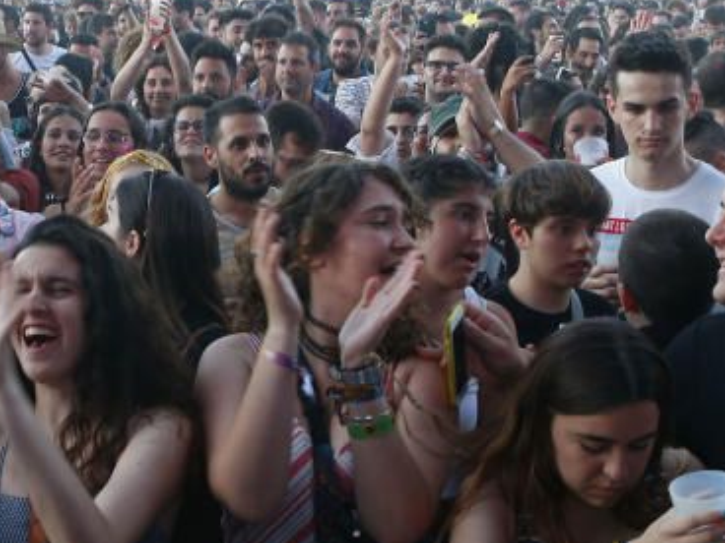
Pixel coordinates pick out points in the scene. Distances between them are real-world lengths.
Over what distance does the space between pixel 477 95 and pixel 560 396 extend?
3.59 meters

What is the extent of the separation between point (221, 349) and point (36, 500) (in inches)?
22.3

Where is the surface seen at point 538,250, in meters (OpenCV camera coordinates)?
(0.47, -0.06, 4.27)

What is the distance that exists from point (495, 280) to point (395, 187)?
1.67 meters

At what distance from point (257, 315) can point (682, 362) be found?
3.09 feet

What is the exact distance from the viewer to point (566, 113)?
713 centimetres

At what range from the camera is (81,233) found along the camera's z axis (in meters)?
3.19

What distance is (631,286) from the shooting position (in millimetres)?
3996

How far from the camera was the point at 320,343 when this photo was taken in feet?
10.3

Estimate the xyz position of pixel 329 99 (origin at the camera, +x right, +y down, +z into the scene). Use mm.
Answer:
(-228, -1190, 10654)

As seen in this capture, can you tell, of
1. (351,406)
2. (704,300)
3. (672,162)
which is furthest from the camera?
(672,162)

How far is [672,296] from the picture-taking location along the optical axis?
3964 mm

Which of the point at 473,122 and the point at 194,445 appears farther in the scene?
the point at 473,122

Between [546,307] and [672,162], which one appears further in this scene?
[672,162]

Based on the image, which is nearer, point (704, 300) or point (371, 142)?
point (704, 300)

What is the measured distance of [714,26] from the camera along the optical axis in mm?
17537

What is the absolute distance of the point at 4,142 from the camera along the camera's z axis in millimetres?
7180

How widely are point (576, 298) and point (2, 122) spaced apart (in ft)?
14.2

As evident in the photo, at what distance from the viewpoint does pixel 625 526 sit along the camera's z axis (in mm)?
2914

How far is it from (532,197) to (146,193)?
3.43ft

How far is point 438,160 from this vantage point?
167 inches

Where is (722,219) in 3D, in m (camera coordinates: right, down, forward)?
(0.71, -0.11, 3.19)

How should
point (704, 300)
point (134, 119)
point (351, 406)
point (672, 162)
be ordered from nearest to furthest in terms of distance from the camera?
point (351, 406) < point (704, 300) < point (672, 162) < point (134, 119)
